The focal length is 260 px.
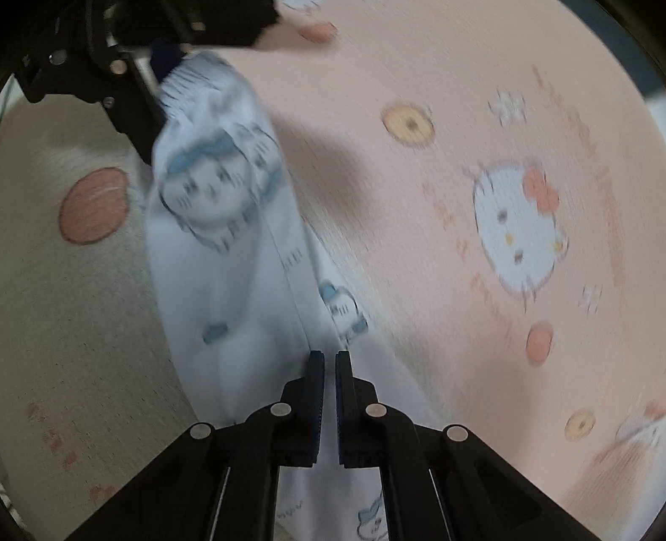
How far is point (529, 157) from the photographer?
233 mm

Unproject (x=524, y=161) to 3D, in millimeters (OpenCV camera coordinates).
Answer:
(235, -140, 238)

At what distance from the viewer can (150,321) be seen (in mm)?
119

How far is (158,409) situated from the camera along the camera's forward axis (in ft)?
0.341

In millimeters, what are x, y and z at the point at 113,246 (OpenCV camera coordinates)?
(-135, -17, 118)

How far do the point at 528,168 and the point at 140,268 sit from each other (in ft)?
1.299

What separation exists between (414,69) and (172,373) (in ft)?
1.227

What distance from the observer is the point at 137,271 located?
0.123m

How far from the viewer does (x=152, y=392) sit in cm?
10.6

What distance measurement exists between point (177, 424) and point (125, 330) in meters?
0.060

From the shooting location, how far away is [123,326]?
109mm

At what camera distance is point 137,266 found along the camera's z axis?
0.124 metres

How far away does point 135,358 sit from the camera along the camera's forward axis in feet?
0.352

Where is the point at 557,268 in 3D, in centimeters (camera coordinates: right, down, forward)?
(32.1, -1.0, 27.0)

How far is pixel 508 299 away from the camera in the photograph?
0.274 meters

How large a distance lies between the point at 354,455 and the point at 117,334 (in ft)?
0.448

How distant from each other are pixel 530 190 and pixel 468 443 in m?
0.327
